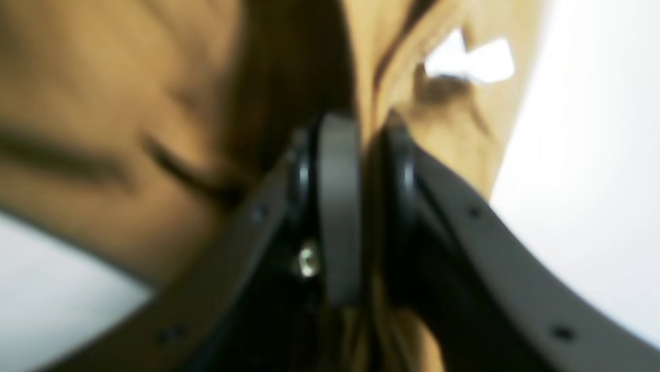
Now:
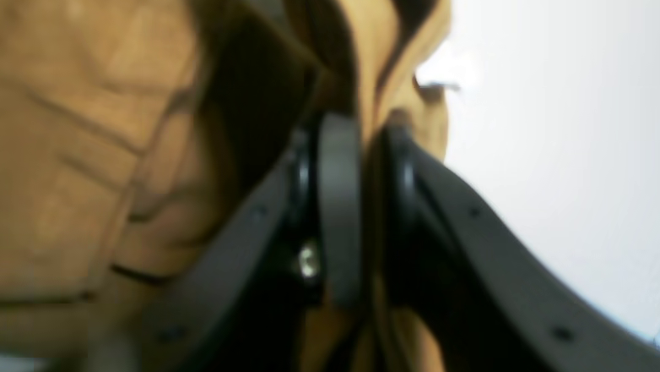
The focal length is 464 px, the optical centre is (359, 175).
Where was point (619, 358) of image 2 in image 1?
on the gripper
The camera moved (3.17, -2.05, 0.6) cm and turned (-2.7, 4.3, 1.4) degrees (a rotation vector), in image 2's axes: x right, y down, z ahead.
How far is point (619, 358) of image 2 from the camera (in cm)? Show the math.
In image 1: it moves with the camera, so can't triangulate
Depth by eye ≈ 5.3 cm
